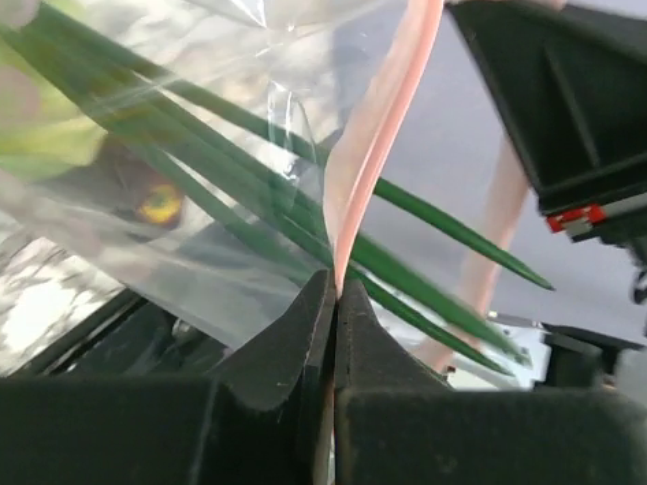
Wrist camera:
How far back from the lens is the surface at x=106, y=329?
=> The camera sees the surface at x=106, y=329 at a depth of 0.465 m.
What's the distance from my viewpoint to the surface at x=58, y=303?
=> In camera coordinates, the surface at x=58, y=303 has a depth of 0.419 m.
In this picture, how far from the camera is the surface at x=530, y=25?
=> The camera is separated from the surface at x=530, y=25 by 0.174 m.
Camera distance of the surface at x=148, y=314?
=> The surface at x=148, y=314 is at a depth of 0.503 m.
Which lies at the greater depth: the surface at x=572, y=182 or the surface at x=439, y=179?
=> Seen from the camera, of the surface at x=572, y=182 and the surface at x=439, y=179 the further one is the surface at x=439, y=179.
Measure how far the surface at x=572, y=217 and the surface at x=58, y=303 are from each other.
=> Measured point to point, the surface at x=572, y=217 and the surface at x=58, y=303 are 0.375 m apart.
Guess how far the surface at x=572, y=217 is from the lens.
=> From where the picture was taken, the surface at x=572, y=217 is about 0.190 m away.
